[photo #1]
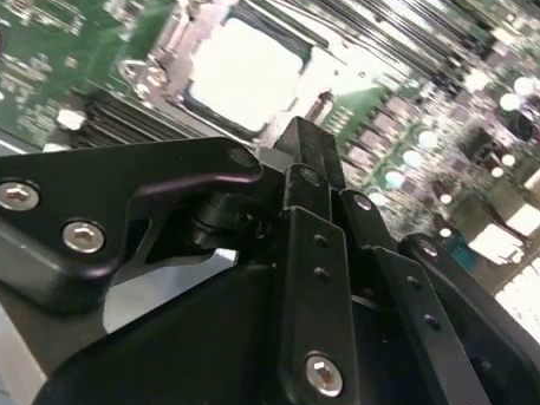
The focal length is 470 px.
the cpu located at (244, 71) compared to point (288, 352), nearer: Point (288, 352)
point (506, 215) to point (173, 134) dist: 174 millimeters
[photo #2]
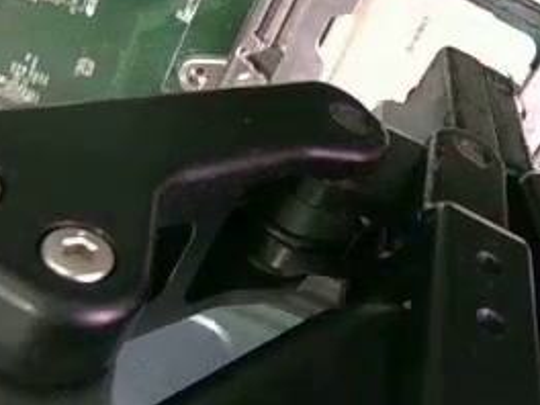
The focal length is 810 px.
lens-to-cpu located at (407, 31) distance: 180 millimeters
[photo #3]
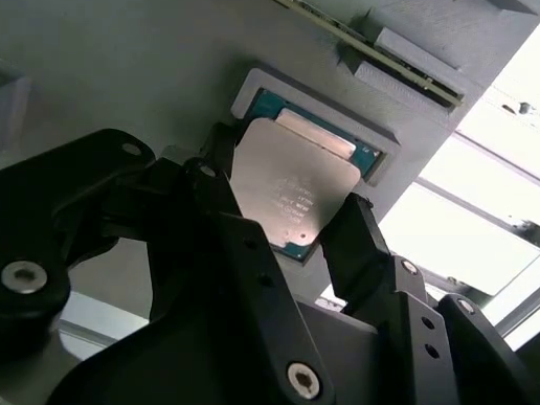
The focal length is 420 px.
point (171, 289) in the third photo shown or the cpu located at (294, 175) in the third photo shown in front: Point (171, 289) in the third photo shown
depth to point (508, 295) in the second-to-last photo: 86 millimeters
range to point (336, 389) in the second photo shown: 76 millimeters
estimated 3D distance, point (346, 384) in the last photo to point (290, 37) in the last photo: 106 millimeters
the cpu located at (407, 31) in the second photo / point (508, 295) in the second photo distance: 106 millimeters
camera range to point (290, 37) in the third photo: 134 millimeters
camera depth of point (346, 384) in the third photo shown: 73 millimeters
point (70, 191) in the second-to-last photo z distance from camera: 80 millimeters
